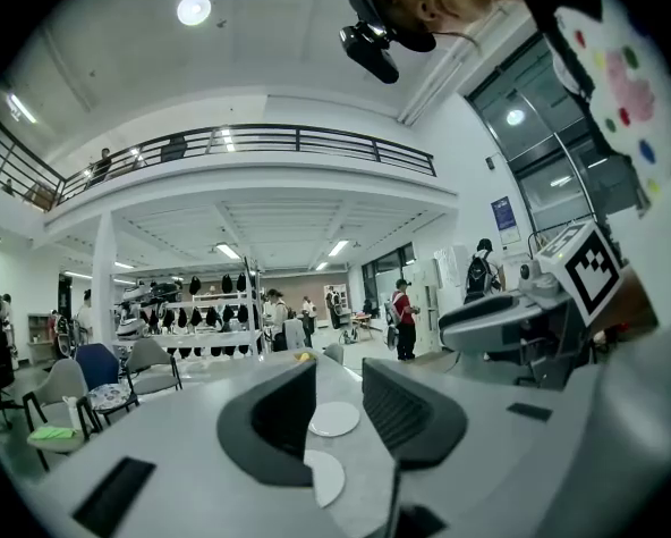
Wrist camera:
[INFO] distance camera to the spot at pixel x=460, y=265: 7.8 ft.
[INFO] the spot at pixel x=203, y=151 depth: 6.0 ft.
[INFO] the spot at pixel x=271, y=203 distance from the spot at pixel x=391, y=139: 8.5 ft.
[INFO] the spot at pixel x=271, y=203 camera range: 8.2 ft.
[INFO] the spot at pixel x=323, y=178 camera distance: 6.3 ft.
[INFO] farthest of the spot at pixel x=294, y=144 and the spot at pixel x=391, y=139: The spot at pixel x=391, y=139.
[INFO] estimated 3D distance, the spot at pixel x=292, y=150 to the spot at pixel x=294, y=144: 0.4 ft.
